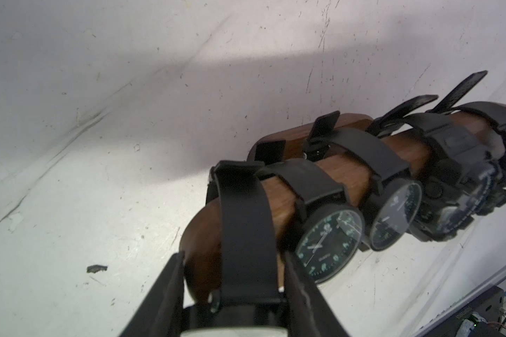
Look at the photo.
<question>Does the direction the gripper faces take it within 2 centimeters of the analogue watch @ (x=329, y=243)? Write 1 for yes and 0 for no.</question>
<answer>0</answer>
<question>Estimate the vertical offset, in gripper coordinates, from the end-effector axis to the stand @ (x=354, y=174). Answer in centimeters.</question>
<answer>2.4 centimeters up</answer>
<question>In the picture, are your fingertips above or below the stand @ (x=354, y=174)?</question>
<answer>below</answer>
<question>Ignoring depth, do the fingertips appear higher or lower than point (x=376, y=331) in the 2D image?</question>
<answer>higher</answer>
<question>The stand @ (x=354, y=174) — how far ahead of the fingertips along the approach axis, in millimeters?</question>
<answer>26 millimeters</answer>
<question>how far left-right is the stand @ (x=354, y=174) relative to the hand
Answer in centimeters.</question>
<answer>5.4 centimeters to the right</answer>
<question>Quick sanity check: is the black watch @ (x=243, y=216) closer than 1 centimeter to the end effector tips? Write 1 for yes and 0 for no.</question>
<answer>0</answer>
